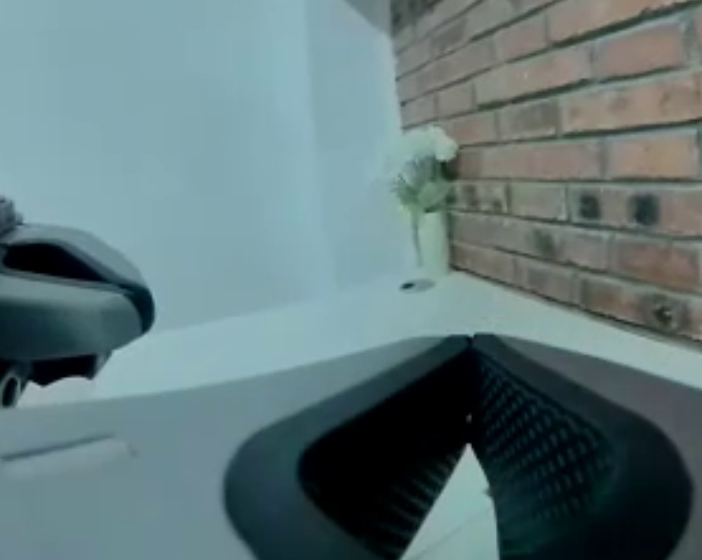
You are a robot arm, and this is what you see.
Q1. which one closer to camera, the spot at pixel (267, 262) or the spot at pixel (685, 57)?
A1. The spot at pixel (685, 57).

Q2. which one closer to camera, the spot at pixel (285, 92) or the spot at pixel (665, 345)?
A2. The spot at pixel (665, 345).

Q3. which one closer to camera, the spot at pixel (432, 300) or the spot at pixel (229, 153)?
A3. The spot at pixel (432, 300).

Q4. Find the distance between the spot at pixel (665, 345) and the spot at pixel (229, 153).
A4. 85.7 cm.

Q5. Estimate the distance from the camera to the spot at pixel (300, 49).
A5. 76.2 cm.

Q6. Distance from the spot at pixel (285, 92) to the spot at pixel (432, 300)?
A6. 57.1 cm.

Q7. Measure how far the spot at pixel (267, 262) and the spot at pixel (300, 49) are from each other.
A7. 47.3 cm.

